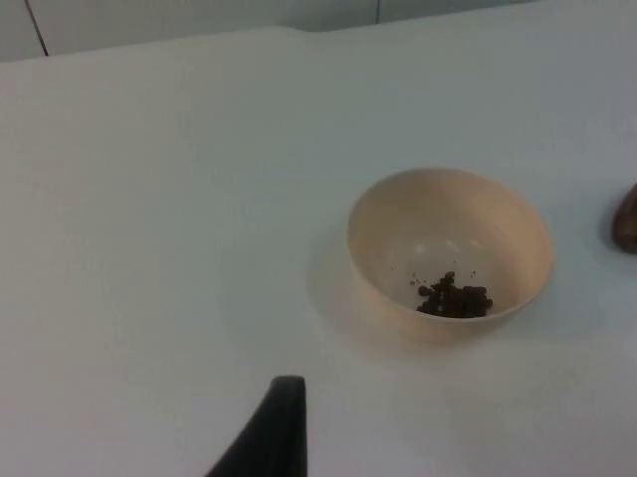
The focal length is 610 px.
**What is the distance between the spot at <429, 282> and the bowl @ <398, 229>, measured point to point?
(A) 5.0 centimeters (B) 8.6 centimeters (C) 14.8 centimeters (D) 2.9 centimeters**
(A) 5.0 centimeters

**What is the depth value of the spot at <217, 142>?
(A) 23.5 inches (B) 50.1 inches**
(A) 23.5 inches

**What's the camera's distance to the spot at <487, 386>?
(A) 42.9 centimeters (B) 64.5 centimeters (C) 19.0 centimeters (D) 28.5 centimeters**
(A) 42.9 centimeters

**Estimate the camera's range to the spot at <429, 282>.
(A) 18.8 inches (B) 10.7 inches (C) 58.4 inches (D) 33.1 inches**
(A) 18.8 inches

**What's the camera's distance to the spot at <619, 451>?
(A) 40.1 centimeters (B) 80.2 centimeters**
(A) 40.1 centimeters

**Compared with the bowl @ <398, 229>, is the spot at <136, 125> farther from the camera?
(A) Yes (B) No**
(A) Yes

